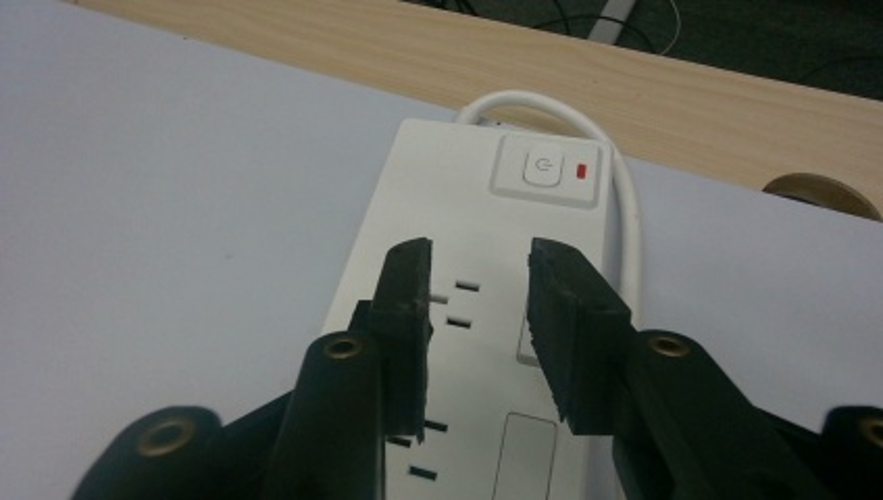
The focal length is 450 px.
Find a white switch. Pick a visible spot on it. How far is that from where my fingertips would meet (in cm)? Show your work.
Where the fingertips would meet: pixel (476, 275), depth ≈ 11.2 cm
White switch: pixel (546, 155), depth ≈ 16.8 cm
Forward = object depth − fingertip depth = 16.8 − 11.2 = 5.6 cm
Right of the fingertips ≈ 3.0 cm
Down from the fingertips ≈ -4.1 cm
Distance = √(forward² + right² + down²) = √(5.6² + 3.0² + (-4.1)²) = 7.6 cm
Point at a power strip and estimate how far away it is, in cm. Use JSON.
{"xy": [482, 188], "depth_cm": 16.6}
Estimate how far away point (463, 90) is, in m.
0.256
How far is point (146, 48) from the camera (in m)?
0.269
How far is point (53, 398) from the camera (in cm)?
16.8
